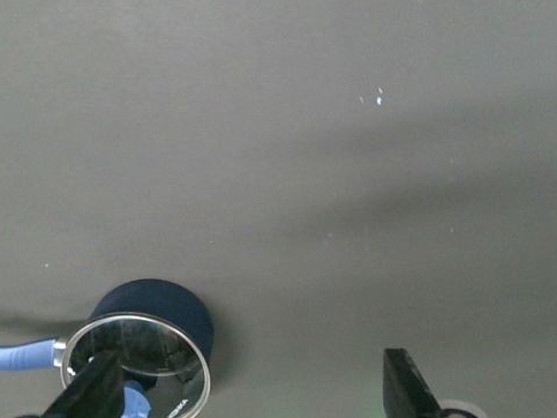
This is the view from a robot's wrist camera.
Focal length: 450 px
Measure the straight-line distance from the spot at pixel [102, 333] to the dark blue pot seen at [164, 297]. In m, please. 0.079 m
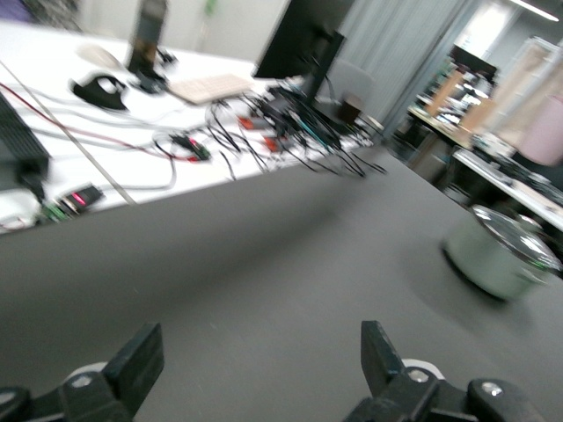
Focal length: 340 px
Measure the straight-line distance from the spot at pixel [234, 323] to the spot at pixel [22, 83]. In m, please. 0.656 m
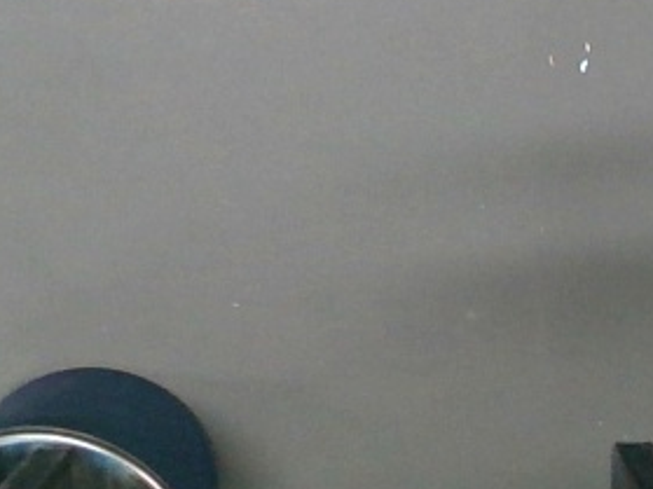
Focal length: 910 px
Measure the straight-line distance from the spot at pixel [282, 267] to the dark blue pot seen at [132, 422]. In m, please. 0.125 m
